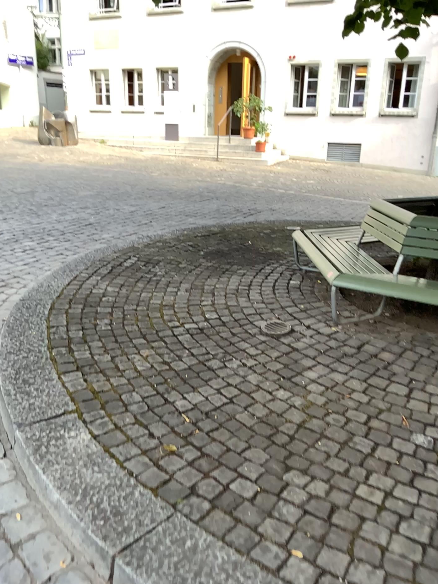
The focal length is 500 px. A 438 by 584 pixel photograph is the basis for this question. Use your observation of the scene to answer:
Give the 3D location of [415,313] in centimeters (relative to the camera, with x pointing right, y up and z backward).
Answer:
(146, -16, -370)

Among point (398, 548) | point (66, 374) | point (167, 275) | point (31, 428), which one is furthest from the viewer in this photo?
point (167, 275)

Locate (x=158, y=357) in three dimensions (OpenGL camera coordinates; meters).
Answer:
(-0.35, -0.38, -2.88)

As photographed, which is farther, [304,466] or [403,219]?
[403,219]

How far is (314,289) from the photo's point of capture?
4.07 metres

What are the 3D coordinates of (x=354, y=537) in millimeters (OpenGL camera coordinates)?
(452, -821, -1671)

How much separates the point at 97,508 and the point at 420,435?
4.68 ft

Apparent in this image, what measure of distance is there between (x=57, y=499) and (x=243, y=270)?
304 centimetres

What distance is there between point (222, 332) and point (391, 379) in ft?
3.61

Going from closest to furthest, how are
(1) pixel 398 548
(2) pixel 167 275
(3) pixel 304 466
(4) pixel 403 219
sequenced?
(1) pixel 398 548 → (3) pixel 304 466 → (4) pixel 403 219 → (2) pixel 167 275

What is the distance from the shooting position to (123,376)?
8.64 ft

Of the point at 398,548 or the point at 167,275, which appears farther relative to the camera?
the point at 167,275

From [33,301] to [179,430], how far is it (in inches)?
73.3

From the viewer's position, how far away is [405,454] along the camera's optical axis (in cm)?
212

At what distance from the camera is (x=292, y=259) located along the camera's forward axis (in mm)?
4957

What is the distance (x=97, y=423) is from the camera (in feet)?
7.23

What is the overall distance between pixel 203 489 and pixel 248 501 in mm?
171

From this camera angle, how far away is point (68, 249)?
489 centimetres

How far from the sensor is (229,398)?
250 cm

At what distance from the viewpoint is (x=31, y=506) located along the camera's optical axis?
6.10ft

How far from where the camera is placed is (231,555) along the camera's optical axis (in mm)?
1568

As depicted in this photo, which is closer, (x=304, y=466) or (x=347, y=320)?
(x=304, y=466)

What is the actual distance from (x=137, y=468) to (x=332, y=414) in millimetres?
968
